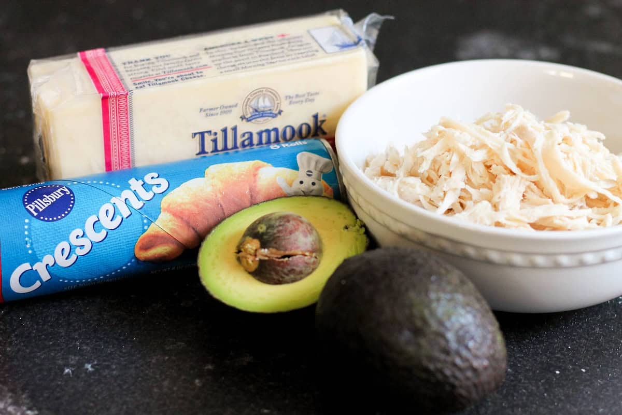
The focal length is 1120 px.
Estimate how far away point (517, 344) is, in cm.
48.7
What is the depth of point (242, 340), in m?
0.487
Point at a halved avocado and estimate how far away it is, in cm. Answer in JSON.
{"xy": [288, 294], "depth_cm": 47.2}
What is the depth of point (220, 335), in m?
0.491
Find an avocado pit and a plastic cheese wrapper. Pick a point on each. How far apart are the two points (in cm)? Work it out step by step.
Avocado pit: pixel (280, 248), depth: about 47.6 cm
Plastic cheese wrapper: pixel (199, 93), depth: about 53.6 cm
Offset in the image plane: about 8.2 cm
Depth offset = 53.6 - 47.6 = 6.0 cm
Straight-line distance = sqrt(offset in the image plane^2 + depth offset^2) = sqrt(8.2^2 + 6.0^2) = 10.2 cm
